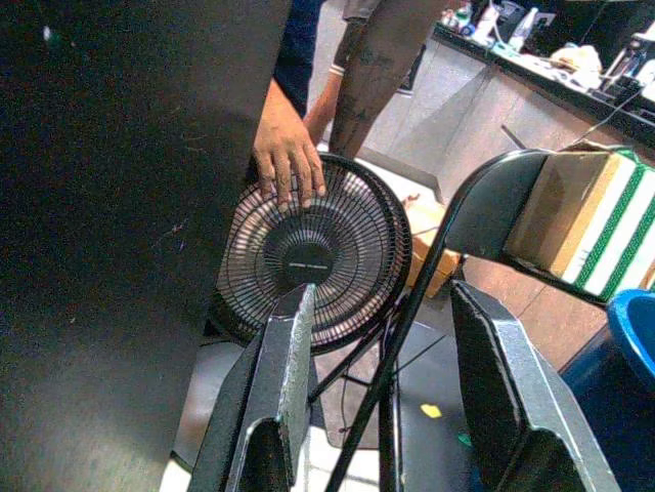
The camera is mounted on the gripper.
Operator: Please report the distance between the lens and the spot at pixel (611, 356). [inches] Roughly is fine.
Robot: Approximately 15 inches
Operator: Which one is more distant from the lens: the spot at pixel (393, 401) or the spot at pixel (620, 335)?
Robot: The spot at pixel (393, 401)
Operator: How do the spot at pixel (591, 267) and the spot at pixel (368, 194) compare, which is closer to the camera?
Robot: The spot at pixel (591, 267)
Operator: the spot at pixel (381, 384) further than 10 inches from cam
Robot: Yes
